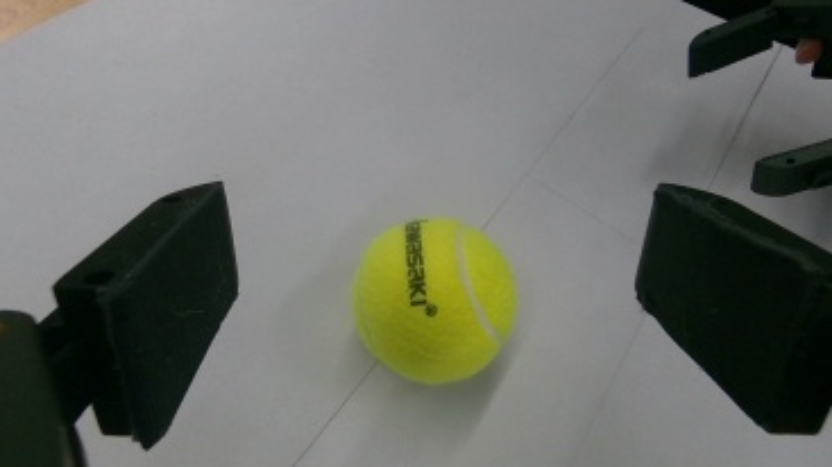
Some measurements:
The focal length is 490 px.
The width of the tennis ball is 6.1cm.
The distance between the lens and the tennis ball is 17.3cm.
